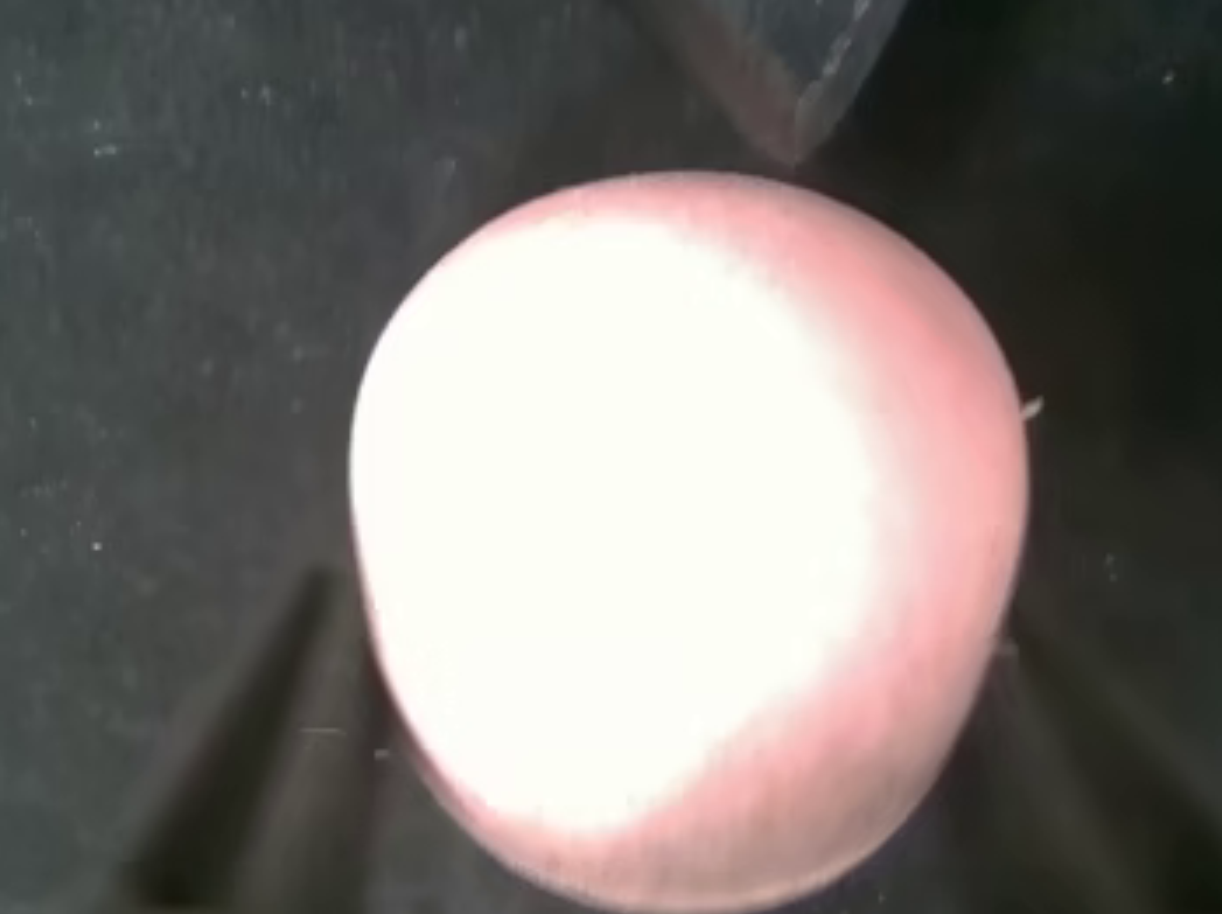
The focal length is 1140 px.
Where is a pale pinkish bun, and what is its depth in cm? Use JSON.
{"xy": [691, 478], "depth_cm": 9.0}
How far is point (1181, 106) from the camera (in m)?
0.102
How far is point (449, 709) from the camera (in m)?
0.102
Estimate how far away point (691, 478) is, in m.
0.090
